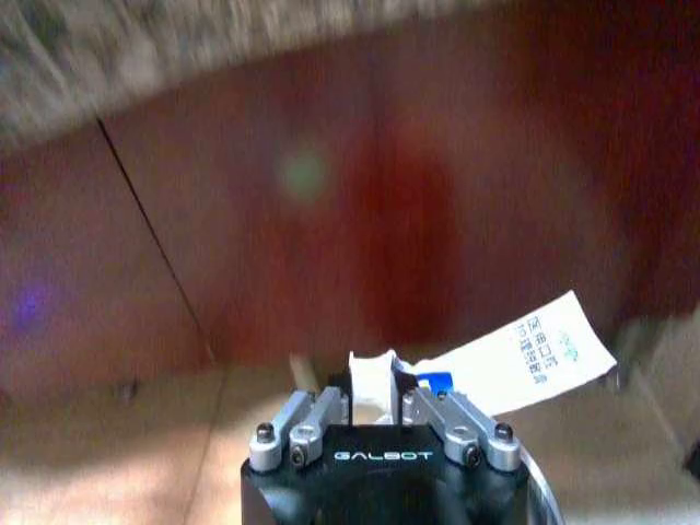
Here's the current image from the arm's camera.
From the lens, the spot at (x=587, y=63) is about 0.319m away.
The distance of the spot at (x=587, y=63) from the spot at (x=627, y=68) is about 0.040m.
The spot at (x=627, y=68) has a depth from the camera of 0.324m.
